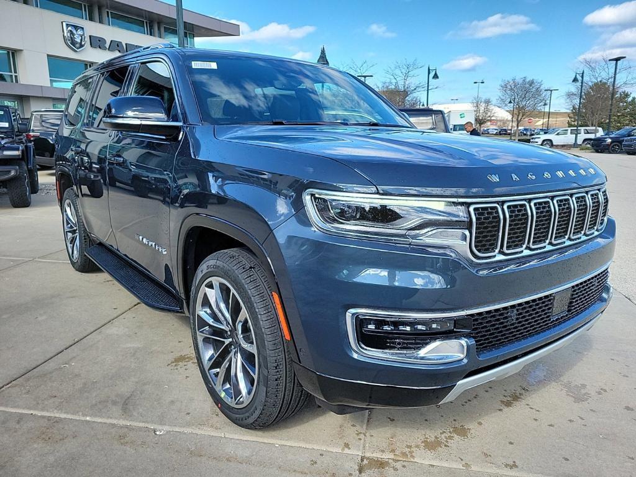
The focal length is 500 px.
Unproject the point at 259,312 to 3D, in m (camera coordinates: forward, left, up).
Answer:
(2.11, 0.25, -0.31)

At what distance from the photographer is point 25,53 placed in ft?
90.0

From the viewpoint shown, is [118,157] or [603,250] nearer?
[603,250]

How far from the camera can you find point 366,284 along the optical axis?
1.78 m

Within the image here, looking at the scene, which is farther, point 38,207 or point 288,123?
point 38,207

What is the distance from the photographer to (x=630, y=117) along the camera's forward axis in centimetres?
5800

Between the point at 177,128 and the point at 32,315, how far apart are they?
2.25 meters

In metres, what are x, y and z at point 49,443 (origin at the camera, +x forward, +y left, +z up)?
(2.36, 1.27, -0.97)

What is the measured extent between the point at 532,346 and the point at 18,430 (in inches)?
96.5

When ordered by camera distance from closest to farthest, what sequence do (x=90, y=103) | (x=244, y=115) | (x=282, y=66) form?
(x=244, y=115) → (x=282, y=66) → (x=90, y=103)

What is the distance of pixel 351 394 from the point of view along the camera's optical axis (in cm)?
194

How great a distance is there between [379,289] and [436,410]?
4.03ft

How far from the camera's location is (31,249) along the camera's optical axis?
609cm

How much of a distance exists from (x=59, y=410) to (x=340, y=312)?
5.77 feet

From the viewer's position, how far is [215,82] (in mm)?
2996

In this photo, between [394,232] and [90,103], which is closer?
[394,232]

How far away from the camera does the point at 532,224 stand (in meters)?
2.02

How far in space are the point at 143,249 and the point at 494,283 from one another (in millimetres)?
2247

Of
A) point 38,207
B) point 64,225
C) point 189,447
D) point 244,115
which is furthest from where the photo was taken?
point 38,207

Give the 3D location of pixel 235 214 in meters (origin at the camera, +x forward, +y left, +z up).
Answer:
(2.18, 0.36, 0.10)

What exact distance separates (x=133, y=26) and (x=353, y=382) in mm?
38893

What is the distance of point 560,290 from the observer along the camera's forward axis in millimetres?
2193

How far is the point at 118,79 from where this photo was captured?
12.5 feet
